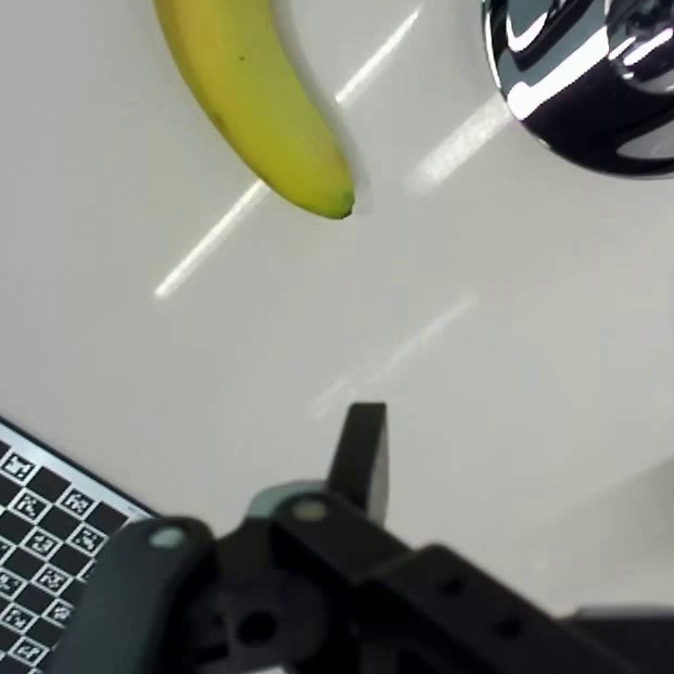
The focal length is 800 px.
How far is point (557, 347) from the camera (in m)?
0.391
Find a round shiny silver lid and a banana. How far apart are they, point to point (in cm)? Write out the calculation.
Round shiny silver lid: at (662, 58), depth ≈ 30.3 cm
Banana: at (223, 7), depth ≈ 28.4 cm
Offset across the image ≈ 16.2 cm
Depth offset = 30.3 − 28.4 = 1.9 cm
Straight-line distance = √(offset across the image² + depth offset²) = √(16.2² + 1.9²) = 16.3 cm
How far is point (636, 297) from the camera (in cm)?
36.8
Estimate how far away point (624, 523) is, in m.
0.460
